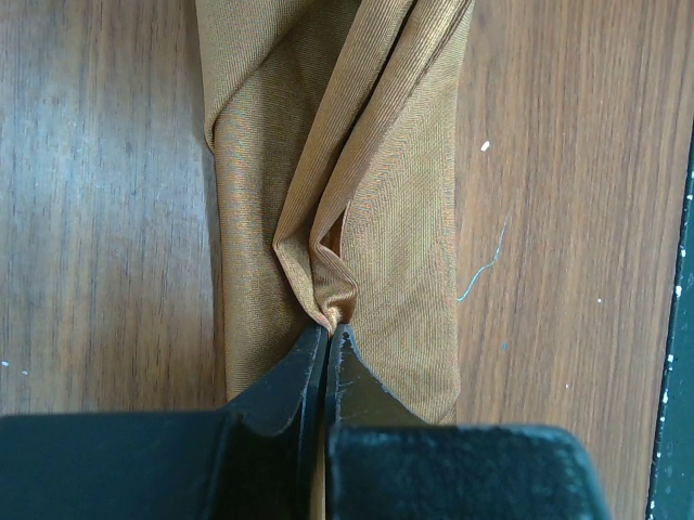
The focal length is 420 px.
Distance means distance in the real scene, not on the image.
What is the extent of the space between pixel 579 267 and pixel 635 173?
0.07m

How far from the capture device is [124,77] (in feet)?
0.40

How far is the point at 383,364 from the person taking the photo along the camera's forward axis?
6.08 inches

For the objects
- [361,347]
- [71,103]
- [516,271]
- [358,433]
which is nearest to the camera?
[358,433]

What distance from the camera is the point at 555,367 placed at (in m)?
0.21

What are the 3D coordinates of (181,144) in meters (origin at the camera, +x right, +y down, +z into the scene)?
(-0.054, -0.037, 0.131)

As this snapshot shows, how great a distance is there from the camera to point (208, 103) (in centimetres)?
12.6

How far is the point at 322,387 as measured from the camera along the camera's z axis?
0.302 ft

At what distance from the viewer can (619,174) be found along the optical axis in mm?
227

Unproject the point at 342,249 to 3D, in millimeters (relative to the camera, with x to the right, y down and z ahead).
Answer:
(-4, -5, 141)

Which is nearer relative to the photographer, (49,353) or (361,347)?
(49,353)

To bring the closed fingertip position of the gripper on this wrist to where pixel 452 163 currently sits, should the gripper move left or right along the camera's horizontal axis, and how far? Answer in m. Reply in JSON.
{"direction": "right", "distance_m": 0.046}

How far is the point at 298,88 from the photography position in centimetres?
13.9

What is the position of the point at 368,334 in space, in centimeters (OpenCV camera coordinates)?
(0.5, 2.5, 15.2)

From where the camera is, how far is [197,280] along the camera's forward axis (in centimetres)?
13.6

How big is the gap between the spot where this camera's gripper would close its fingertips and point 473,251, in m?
0.08

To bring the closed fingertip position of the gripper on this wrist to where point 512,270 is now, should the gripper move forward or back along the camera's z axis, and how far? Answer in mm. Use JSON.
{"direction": "forward", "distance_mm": 48}

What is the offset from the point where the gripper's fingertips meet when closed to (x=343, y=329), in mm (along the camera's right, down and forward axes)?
(5, -3, -15)

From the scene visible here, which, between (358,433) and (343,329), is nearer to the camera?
(358,433)

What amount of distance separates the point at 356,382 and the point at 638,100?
0.24 meters

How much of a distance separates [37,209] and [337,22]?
107 mm

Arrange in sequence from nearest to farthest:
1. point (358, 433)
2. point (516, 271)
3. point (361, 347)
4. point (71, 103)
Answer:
point (358, 433), point (71, 103), point (361, 347), point (516, 271)

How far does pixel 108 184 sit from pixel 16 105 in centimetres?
2.9

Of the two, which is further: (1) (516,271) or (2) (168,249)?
(1) (516,271)

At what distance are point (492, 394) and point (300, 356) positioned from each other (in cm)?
12.5

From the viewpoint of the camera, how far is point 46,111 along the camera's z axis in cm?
11.5
